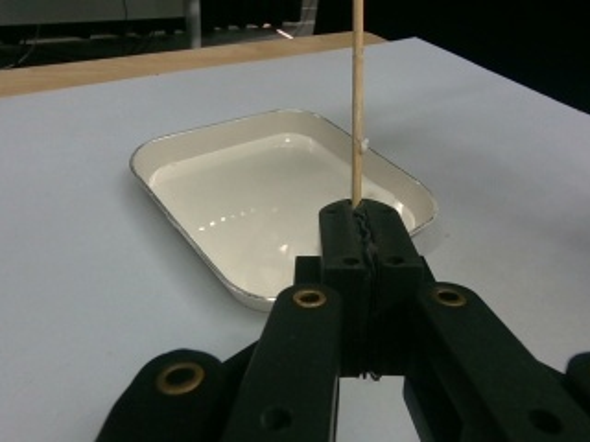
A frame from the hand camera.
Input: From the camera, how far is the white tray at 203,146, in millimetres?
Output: 282
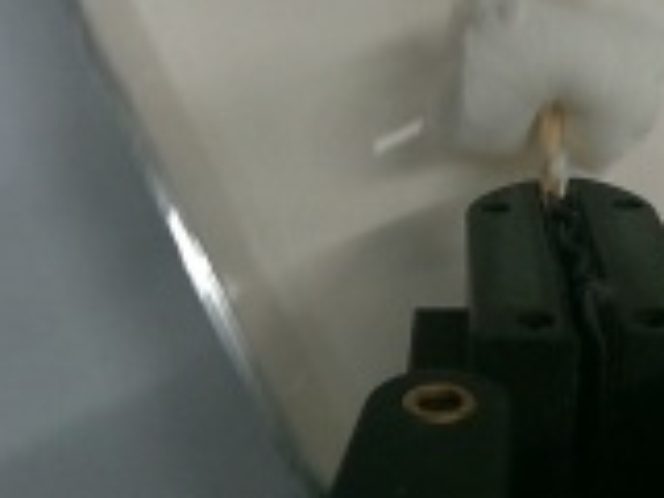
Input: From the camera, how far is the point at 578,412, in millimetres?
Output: 78
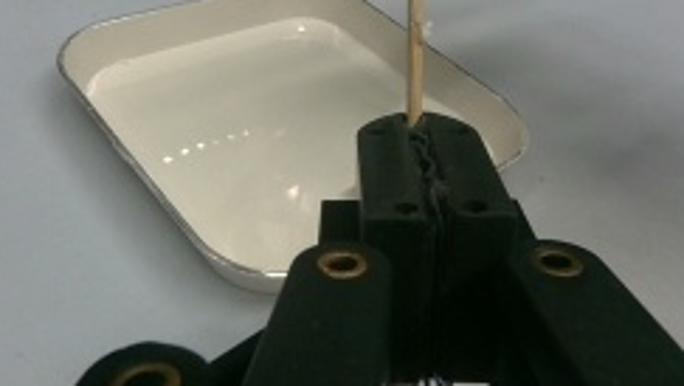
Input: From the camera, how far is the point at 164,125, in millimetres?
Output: 241
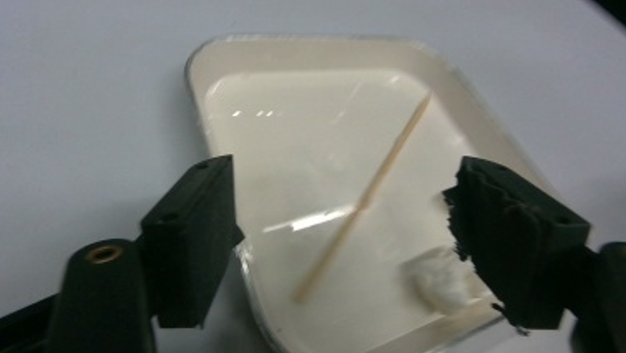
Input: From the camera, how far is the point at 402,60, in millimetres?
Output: 216
